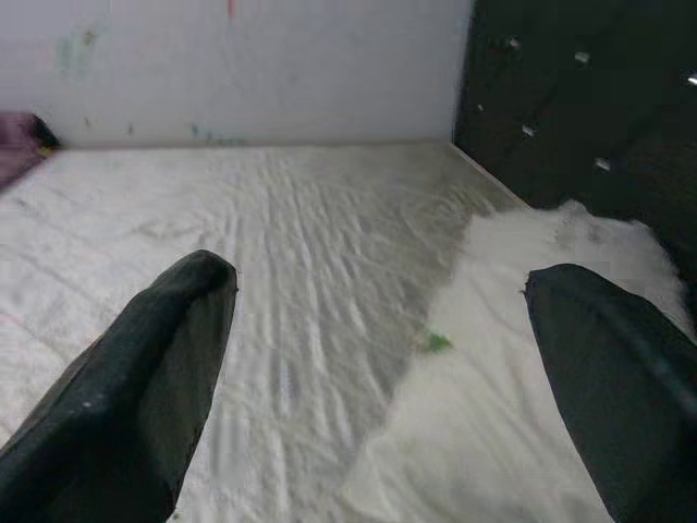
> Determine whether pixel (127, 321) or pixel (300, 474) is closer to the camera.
pixel (127, 321)
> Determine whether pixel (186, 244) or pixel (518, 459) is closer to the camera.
pixel (518, 459)
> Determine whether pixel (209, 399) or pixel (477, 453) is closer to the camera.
pixel (209, 399)
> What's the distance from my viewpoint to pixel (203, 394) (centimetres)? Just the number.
8.4
